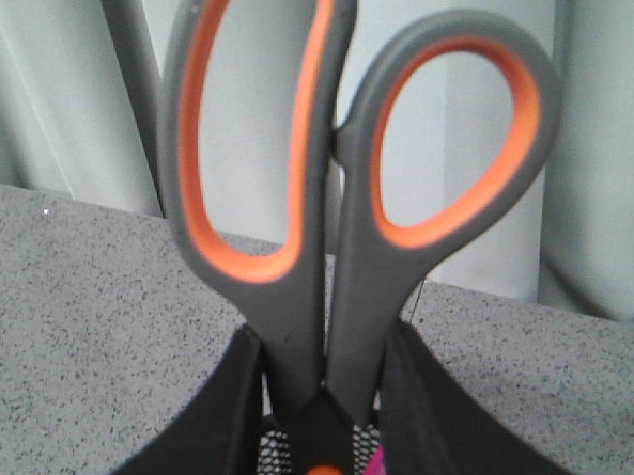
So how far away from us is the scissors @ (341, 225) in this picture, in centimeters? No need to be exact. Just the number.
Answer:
11
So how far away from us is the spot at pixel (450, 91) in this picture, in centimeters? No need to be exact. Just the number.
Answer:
28
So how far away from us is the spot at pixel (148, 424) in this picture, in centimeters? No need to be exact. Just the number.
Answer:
27
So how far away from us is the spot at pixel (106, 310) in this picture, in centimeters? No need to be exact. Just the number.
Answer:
33
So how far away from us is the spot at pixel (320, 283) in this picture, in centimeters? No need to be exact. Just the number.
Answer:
11
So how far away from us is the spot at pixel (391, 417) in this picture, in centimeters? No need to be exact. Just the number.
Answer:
10
